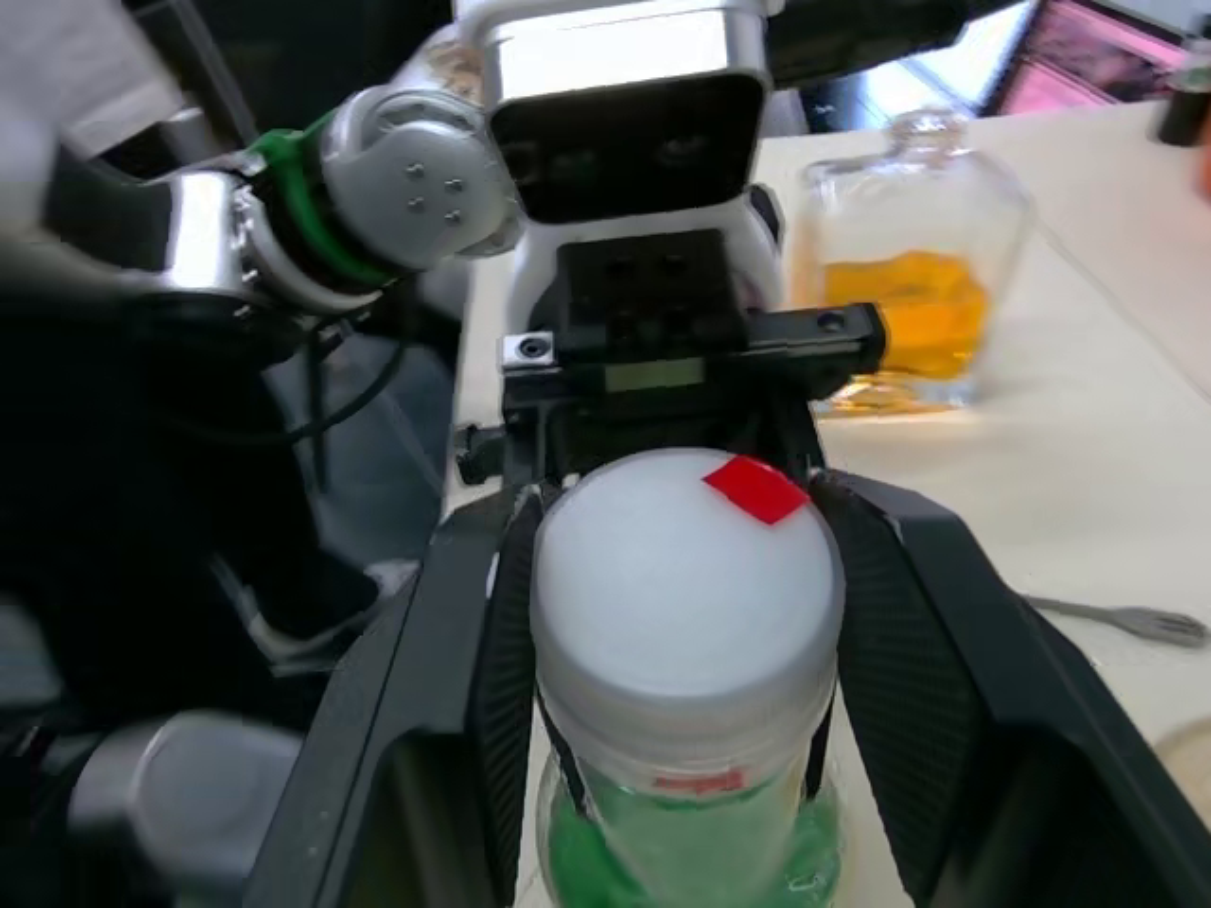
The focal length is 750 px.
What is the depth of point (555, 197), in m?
0.131
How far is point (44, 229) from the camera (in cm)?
23.6
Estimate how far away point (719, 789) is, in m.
0.085
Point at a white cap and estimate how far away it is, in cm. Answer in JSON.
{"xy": [687, 613], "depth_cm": 8.0}
